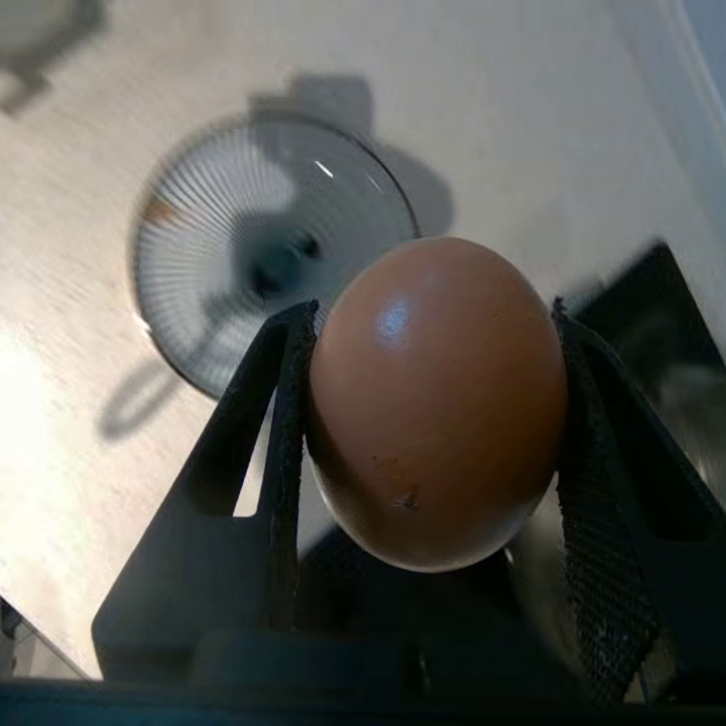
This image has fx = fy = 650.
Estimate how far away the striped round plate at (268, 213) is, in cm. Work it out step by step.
Physical size ≈ 17.2 cm
Edges: (140, 316), (361, 140)
Size in the image = sqrt((361 - 140)^2 + (316 - 140)^2) = 283 px
Distance = focal length * physical size / size in the image = 650 * 17.2 / 283 = 39.5 cm
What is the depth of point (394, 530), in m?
0.114
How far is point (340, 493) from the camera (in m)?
0.118
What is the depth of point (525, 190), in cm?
45.9
